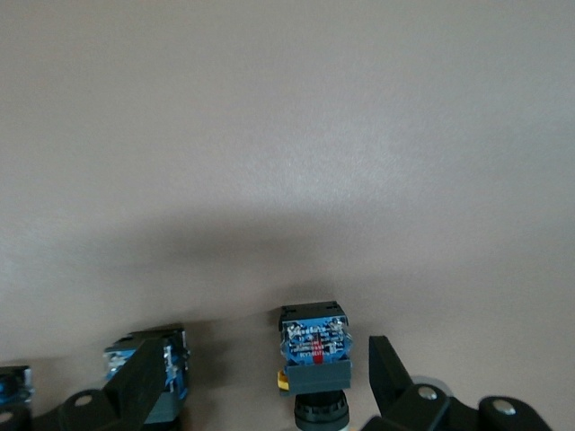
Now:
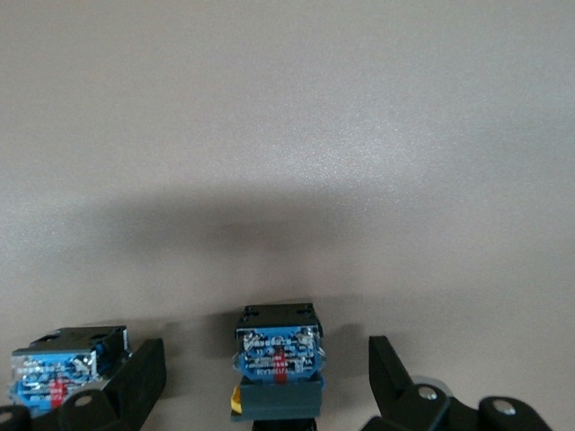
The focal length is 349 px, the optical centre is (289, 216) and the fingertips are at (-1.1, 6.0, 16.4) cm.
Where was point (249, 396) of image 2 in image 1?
[294, 375]
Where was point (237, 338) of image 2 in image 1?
[283, 329]
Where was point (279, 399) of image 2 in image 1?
[317, 375]
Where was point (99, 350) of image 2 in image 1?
[170, 346]
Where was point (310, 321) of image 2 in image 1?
[338, 312]
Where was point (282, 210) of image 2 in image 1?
[308, 227]
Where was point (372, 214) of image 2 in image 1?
[380, 227]
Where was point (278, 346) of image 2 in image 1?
[315, 333]
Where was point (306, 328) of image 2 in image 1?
[336, 318]
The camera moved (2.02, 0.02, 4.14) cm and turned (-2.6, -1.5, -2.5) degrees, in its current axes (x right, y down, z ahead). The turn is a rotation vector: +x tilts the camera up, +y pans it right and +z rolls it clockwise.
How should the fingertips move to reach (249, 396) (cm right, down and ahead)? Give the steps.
In image 1: (294, 375)
Lens distortion: small
Corrected for the turn = (294, 375) rotated by (2.6, 1.5, 2.5) degrees = (296, 357)
Parallax in x = 296 − 249 = 47 px
Pixels from centre = 296 − 289 = 7 px
Depth = (focal length × move right − pixels from centre × move ahead) / parallax = (349 × 2.02 − 7 × 4.14) / 47 = (704.98 − 28.98) / 47 = 676 / 47 = 14.4 cm
Right of the camera = (x − centre x) × depth / focal length = (249 − 289) × 14.4 / 349 = -1.7 cm
Down from the camera = (y − centre y) × depth / focal length = (396 − 216) × 14.4 / 349 = 7.4 cm
From the fingertips = (right, down, depth) − fingertips = (-1.7, 7.4, 14.4) − (-1.1, 6.0, 16.4) = (-0.6, 1.4, -2.0) cm
Between the fingers? maybe
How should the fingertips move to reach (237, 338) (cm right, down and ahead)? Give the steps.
In image 1: (283, 329)
Lens distortion: small
Corrected for the turn = (283, 329) rotated by (2.6, 1.5, 2.5) degrees = (288, 312)
Parallax in x = 288 − 237 = 51 px
Pixels from centre = 288 − 289 = -1 px
Depth = (focal length × move right − pixels from centre × move ahead) / parallax = (349 × 2.02 − (-1) × 4.14) / 51 = (704.98 − (-4.14)) / 51 = 709.12 / 51 = 13.9 cm
Right of the camera = (x − centre x) × depth / focal length = (237 − 289) × 13.9 / 349 = -2.1 cm
Down from the camera = (y − centre y) × depth / focal length = (338 − 216) × 13.9 / 349 = 4.9 cm
From the fingertips = (right, down, depth) − fingertips = (-2.1, 4.9, 13.9) − (-1.1, 6.0, 16.4) = (-1.0, -1.1, -2.5) cm
Between the fingers? maybe
